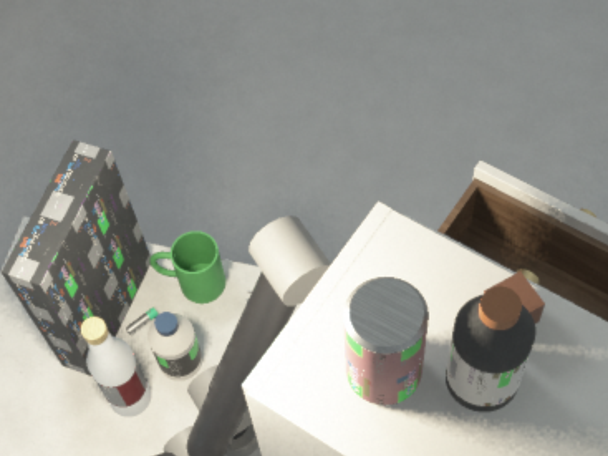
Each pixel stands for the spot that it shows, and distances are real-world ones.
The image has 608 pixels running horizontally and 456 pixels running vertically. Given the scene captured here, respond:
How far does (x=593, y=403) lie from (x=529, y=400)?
0.053 meters

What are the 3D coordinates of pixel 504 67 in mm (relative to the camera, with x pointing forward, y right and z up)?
(2818, 506, 406)

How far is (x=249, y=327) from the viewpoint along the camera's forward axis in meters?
1.177

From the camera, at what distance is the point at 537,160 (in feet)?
8.779

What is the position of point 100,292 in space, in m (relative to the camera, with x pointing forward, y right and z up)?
(1.422, -0.271, -0.086)

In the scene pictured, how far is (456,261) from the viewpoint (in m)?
0.997

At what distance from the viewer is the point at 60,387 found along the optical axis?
149.0 centimetres

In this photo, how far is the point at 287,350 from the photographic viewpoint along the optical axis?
0.960 meters

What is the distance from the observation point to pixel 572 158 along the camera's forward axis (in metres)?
2.673

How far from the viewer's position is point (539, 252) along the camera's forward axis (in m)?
1.251

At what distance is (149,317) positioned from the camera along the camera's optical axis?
1.524 m

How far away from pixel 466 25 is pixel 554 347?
2049 mm

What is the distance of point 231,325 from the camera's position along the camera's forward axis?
1.524 m

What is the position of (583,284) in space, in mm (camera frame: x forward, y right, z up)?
(1242, 315, -64)
